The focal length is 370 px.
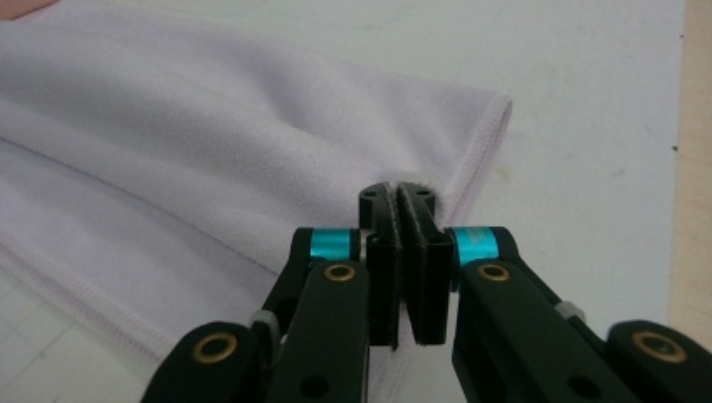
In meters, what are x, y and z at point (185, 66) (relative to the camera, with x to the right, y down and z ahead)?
(-0.112, -0.089, 0.239)

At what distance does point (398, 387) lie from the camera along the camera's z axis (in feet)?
0.378

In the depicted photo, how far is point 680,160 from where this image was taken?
17.9 centimetres

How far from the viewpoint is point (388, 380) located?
11.3 centimetres

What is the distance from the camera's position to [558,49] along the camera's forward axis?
0.250m

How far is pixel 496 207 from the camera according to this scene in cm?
16.6

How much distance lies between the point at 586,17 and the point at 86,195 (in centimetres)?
35.2

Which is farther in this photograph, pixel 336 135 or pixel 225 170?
pixel 336 135

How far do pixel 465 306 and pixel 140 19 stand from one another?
0.322 meters

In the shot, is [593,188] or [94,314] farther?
[593,188]

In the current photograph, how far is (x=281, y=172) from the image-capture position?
0.142 m

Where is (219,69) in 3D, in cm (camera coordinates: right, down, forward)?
(-8.6, -8.3, 23.1)

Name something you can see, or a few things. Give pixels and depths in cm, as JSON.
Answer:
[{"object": "towel", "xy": [167, 143], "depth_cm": 16.3}]

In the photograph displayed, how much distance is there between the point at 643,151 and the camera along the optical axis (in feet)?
0.601

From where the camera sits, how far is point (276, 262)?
0.433ft

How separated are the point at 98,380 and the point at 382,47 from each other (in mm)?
250

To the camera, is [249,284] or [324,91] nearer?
[249,284]

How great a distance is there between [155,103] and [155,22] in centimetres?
15.5
